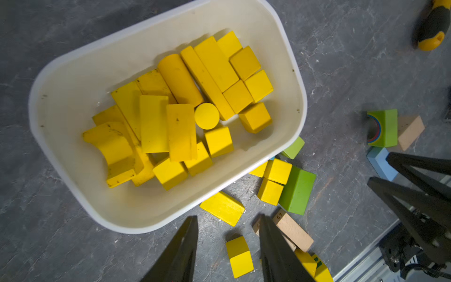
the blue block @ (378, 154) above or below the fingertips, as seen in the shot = above
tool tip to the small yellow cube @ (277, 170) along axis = 11.2 cm
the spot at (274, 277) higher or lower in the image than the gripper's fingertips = lower
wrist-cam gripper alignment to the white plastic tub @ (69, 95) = left 14.9 cm and up 5.4 cm
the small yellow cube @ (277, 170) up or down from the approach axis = down
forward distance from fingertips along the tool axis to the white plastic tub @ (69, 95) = 8.6 cm
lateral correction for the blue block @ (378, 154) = right
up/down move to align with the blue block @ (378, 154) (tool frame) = down 6.1 cm
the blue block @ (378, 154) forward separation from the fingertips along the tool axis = 17.0 cm
